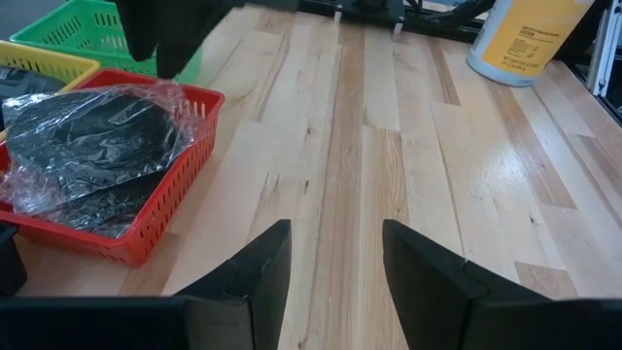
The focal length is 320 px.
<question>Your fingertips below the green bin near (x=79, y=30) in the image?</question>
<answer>Yes.</answer>
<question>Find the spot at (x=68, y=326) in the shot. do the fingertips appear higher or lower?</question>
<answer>The fingertips are higher in the shot.</answer>
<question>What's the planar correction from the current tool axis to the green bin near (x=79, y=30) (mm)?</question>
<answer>To line the gripper up with the green bin near (x=79, y=30) in its own frame, it should move 280 mm to the left and 92 mm up.</answer>
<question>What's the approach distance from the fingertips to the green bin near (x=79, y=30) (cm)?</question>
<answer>The approach depth from the fingertips to the green bin near (x=79, y=30) is about 30 cm.</answer>
